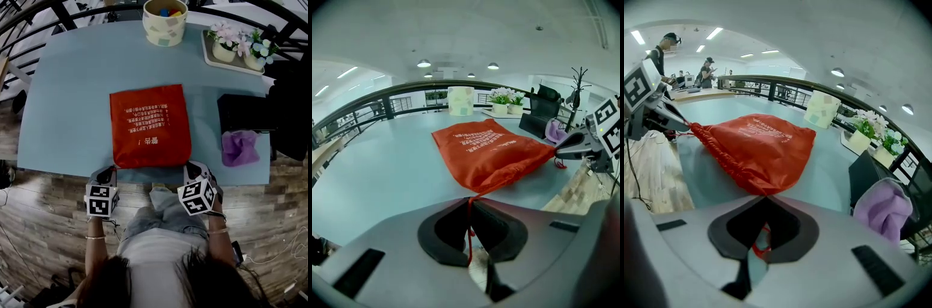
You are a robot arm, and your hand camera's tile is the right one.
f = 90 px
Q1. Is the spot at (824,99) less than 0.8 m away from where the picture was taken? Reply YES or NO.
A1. YES

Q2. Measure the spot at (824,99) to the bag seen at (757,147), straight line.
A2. approximately 0.47 m

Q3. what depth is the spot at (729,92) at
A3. approximately 0.97 m

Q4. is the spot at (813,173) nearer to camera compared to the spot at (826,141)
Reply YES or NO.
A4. YES

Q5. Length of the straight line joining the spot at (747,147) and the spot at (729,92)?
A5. approximately 1.30 m

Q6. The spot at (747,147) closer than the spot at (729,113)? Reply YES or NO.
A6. YES

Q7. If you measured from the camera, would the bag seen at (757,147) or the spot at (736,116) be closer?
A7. the bag seen at (757,147)

